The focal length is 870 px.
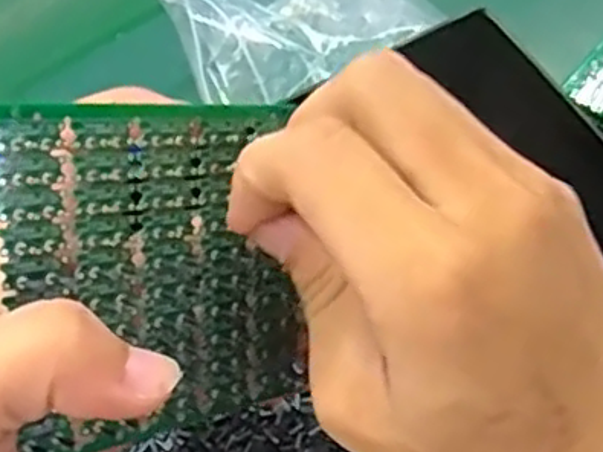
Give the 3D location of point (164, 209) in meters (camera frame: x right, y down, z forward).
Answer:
(-0.034, -0.004, 0.216)

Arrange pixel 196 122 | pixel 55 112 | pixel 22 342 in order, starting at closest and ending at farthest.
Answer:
pixel 22 342 → pixel 55 112 → pixel 196 122

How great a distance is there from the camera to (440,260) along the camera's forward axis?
0.173 metres

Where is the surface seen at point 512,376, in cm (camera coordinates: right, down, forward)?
(4.3, 3.1, 17.9)

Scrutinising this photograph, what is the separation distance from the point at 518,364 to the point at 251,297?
8.4cm

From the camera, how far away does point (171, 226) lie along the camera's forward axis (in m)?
0.218

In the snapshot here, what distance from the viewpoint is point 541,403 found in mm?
183

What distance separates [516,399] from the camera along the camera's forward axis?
18.1 cm

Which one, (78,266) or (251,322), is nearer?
(78,266)

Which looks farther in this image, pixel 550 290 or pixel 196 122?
pixel 196 122

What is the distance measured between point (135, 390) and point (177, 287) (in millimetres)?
45

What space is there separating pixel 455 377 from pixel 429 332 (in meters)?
0.012

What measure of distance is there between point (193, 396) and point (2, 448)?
59mm

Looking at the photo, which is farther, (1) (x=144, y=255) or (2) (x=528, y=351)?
(1) (x=144, y=255)

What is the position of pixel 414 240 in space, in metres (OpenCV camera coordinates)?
(0.023, 0.003, 0.175)

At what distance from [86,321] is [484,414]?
8.4 cm

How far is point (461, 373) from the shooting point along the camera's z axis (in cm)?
17.6

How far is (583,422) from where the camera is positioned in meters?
0.188

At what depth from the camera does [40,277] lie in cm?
19.4

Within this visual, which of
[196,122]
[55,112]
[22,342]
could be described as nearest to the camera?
[22,342]

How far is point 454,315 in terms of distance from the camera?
0.172m

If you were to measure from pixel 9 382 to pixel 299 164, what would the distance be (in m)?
0.074

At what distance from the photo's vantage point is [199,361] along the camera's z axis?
22.9cm
